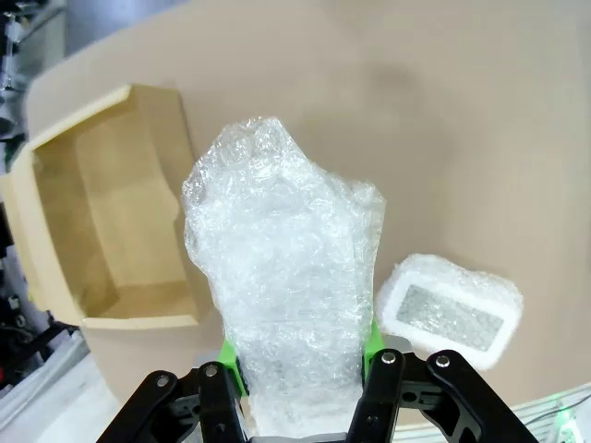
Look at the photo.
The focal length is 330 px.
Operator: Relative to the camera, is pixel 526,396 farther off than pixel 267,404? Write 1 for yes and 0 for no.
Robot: 1
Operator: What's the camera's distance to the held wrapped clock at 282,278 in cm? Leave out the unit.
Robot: 10.6
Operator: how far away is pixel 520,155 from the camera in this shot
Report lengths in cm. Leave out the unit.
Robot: 30.1
